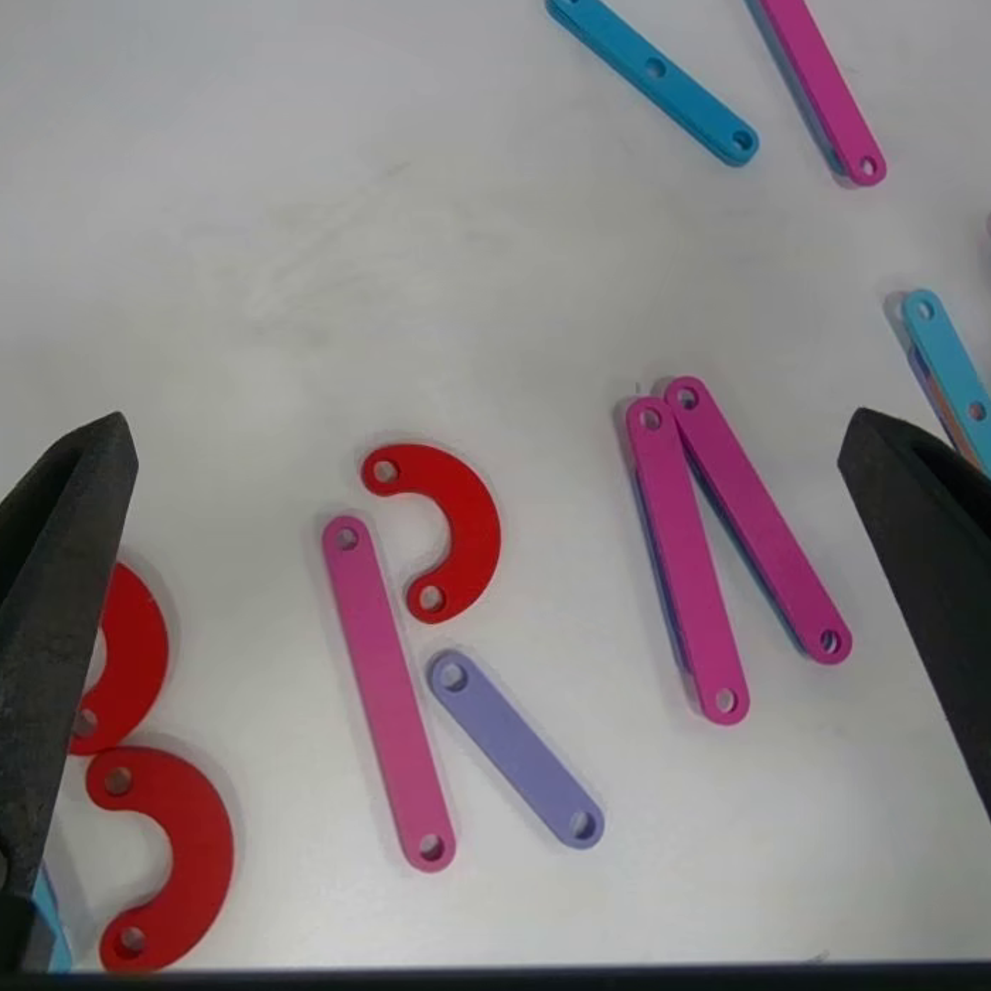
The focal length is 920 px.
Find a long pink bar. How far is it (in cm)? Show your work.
Pixel: (663, 472)
Opposite edges: (641, 400), (727, 724)
Apparent size = √((727 − 641)² + (724 − 400)²) = 335 px
Physical size ≈ 12.9 cm
Distance = focal length × physical size / apparent size = 920 × 12.9 / 335 = 35.4 cm
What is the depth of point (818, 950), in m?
0.345
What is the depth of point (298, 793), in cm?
31.7
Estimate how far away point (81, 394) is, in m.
0.331
